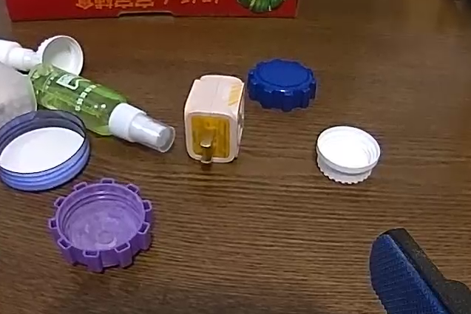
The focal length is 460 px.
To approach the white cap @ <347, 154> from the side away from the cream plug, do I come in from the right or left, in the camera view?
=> Right
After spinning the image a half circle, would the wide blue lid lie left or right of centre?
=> Right
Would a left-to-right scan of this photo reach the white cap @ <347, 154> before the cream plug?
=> No
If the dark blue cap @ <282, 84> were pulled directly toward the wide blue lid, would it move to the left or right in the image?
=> Left
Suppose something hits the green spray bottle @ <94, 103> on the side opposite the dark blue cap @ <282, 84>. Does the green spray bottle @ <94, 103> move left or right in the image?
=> Right
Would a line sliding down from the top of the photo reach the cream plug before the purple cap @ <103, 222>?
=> Yes
